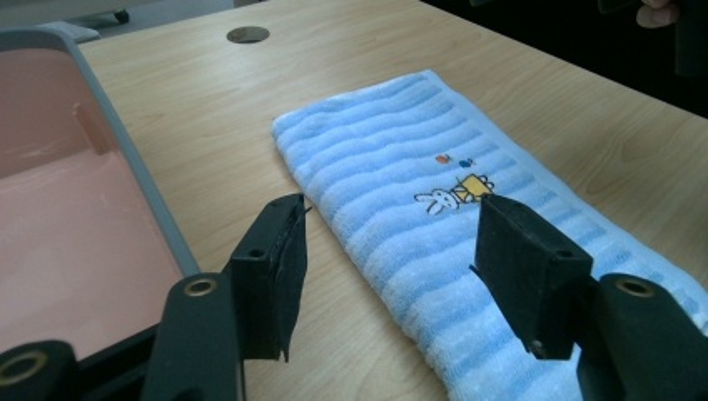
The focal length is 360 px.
what is distance of the towel at (401, 149) to the camera
Give it in cm. Answer: The distance from the camera to the towel at (401, 149) is 26.3 cm.
From this vantage point, how far off is the point at (465, 84) in cm? Answer: The point at (465, 84) is at a depth of 35.6 cm.
What's the straight distance from the towel at (401, 149) over to the point at (159, 266) in cm? Answer: The distance from the towel at (401, 149) to the point at (159, 266) is 17.3 cm.
depth of the point at (80, 264)
Give it in cm. Answer: The camera sees the point at (80, 264) at a depth of 20.6 cm.
